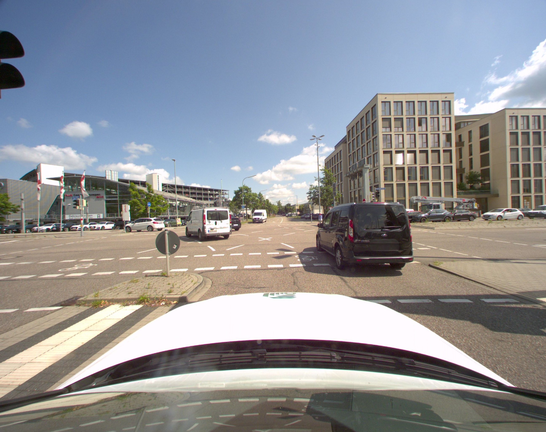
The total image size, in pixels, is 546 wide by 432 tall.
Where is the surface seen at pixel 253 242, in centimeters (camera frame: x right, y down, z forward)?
(-129, 147, 1105)

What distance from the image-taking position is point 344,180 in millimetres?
64201

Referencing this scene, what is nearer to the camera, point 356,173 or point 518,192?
point 356,173

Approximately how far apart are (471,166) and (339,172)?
33.6m

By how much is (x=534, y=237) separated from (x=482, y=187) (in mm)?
52432

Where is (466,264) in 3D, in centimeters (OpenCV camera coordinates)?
(533, 136, 573)

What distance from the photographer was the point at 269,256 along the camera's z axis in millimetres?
7503

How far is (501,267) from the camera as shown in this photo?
17.6 feet

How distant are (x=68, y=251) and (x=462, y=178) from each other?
77318mm

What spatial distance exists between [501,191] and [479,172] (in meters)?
5.95

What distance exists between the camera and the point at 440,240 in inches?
400

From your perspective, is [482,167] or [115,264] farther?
[482,167]

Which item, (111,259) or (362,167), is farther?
(362,167)

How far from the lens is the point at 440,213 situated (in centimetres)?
2166

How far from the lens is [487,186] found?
4780 cm

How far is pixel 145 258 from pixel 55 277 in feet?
7.79

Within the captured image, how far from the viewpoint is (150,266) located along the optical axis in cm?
661

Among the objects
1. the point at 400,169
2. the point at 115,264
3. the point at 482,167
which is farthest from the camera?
the point at 482,167

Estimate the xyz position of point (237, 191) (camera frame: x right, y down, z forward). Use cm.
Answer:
(-844, -485, 4401)

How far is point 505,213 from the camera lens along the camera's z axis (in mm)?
24872

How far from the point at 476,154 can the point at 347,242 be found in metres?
69.3

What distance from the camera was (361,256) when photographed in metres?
4.81

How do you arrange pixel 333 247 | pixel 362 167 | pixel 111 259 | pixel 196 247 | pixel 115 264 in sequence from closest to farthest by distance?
pixel 333 247, pixel 115 264, pixel 111 259, pixel 196 247, pixel 362 167
